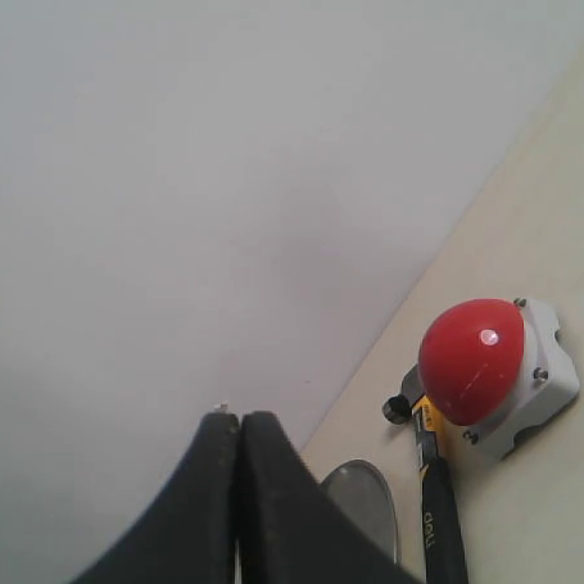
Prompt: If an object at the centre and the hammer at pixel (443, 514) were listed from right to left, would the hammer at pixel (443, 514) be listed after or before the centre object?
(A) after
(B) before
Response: (B)

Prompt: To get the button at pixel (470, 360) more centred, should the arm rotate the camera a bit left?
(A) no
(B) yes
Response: (A)

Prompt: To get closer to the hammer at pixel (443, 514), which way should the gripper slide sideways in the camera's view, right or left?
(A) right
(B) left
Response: (A)

